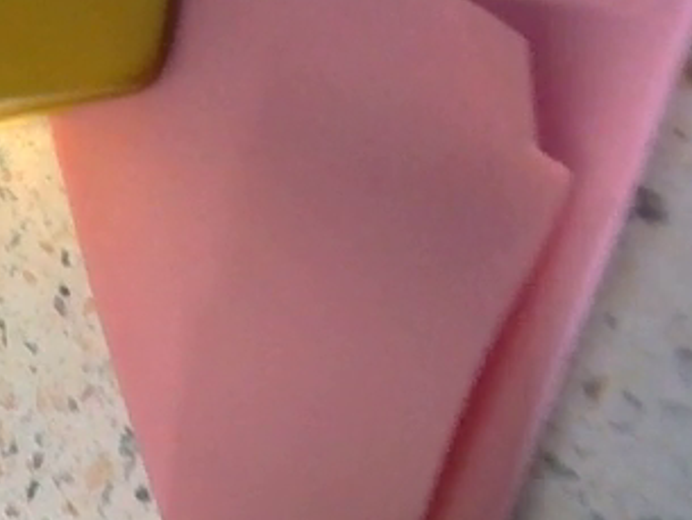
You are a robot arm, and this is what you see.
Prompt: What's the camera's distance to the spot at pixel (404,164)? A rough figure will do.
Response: Roughly 0.09 metres from the viewpoint.

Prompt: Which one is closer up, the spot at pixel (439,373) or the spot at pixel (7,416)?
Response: The nearer one is the spot at pixel (439,373).

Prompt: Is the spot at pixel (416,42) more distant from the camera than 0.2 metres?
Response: No.

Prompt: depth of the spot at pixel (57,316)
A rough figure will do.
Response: It's roughly 0.11 metres from the lens.

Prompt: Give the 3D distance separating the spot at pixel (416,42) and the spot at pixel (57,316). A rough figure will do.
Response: They're about 0.06 metres apart.

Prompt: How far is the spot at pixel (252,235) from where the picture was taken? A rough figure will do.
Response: The spot at pixel (252,235) sits about 0.10 metres away.

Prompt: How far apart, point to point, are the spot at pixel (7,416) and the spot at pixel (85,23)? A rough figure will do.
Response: Roughly 0.05 metres in a straight line.

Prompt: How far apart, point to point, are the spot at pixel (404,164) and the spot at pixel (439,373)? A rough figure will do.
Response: Just about 0.02 metres.

